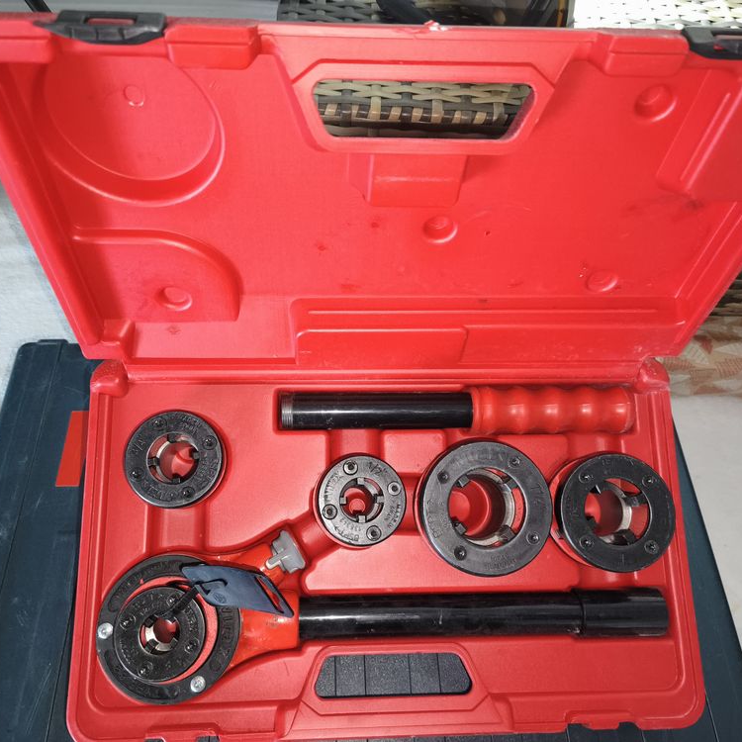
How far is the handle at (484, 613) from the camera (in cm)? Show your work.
Edges: (299, 623), (669, 611)
True span ≈ 22.7 cm
Apparent span = √((669 - 299)² + (623 - 611)²) = 370 px
Focal length ≈ 660 px
Distance from the camera = focal length · true span / apparent span = 660 · 22.7 / 370 = 40.5 cm
